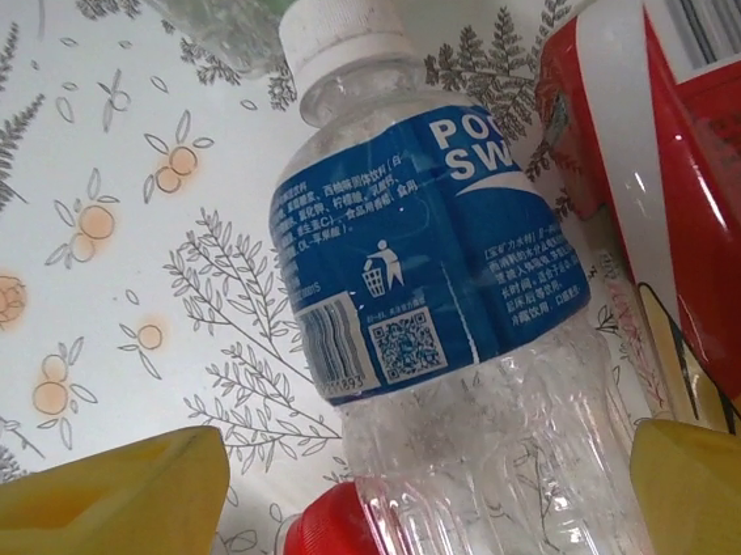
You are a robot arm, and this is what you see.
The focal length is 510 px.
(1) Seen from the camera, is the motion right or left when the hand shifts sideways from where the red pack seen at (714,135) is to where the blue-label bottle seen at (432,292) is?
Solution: left
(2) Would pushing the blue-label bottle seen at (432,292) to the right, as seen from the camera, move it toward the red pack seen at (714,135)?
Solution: yes
